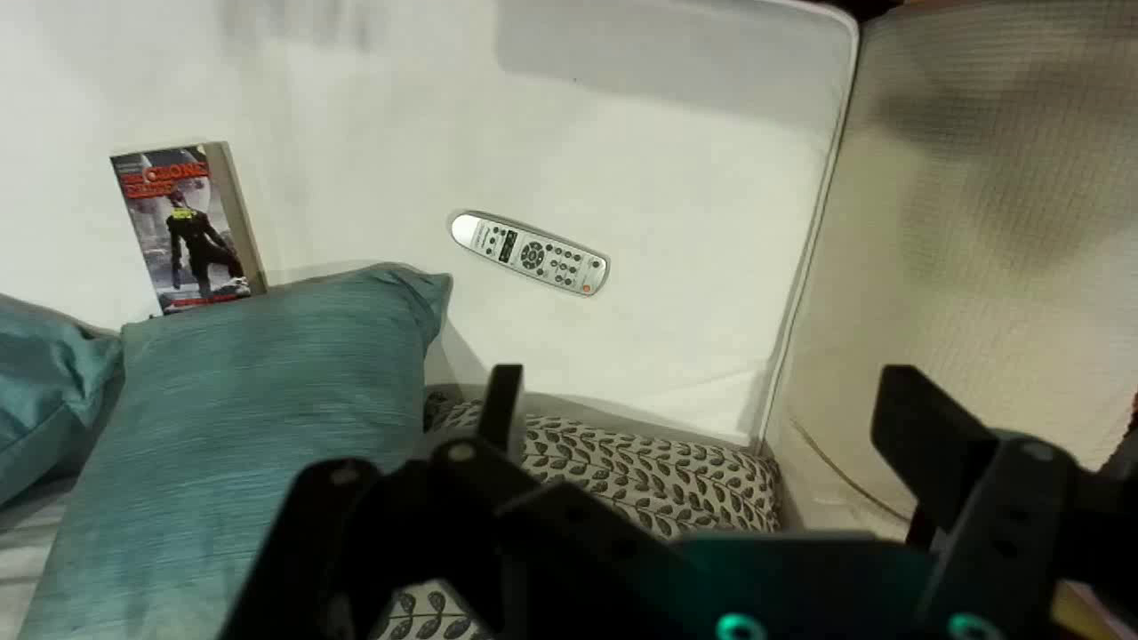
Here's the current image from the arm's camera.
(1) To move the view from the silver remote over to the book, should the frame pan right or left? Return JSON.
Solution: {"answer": "left"}
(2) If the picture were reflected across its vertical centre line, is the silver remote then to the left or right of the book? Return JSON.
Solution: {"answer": "left"}
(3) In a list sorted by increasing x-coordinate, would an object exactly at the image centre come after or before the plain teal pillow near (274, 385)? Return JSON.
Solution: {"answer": "after"}
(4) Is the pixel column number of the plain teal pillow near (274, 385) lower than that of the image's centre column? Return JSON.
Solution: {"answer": "yes"}
